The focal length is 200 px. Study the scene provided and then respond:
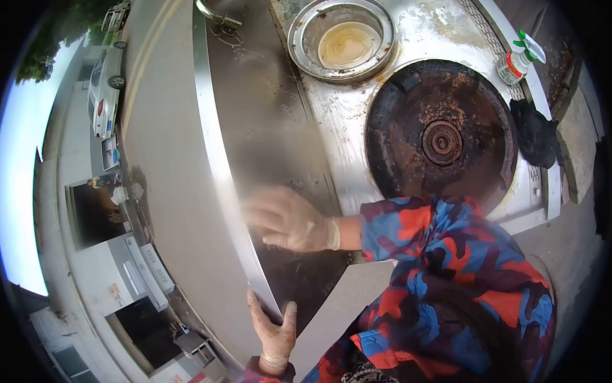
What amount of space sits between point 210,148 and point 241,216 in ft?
0.398

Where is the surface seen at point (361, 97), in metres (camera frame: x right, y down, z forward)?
(0.152, -0.256, 0.493)

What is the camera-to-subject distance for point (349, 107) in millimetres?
514

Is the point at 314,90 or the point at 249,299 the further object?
the point at 314,90

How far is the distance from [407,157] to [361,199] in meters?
0.175

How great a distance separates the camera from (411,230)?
277 mm

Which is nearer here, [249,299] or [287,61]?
[249,299]

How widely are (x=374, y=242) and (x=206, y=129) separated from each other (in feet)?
1.080

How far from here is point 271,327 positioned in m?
0.280

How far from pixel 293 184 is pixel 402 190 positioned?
0.252 meters

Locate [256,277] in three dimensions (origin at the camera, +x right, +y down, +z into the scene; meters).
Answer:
(-0.081, 0.142, 0.300)

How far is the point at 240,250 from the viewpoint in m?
0.303

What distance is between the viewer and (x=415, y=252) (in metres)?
0.290

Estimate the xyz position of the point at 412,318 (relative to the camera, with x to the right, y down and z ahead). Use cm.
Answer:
(12.1, 14.4, 16.8)

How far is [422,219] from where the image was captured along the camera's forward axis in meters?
0.272

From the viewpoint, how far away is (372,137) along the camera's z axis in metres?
0.428

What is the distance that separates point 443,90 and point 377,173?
0.942ft

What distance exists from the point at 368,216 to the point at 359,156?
0.249m

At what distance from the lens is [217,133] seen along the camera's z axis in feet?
0.916

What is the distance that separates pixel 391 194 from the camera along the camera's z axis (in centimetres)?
42.8
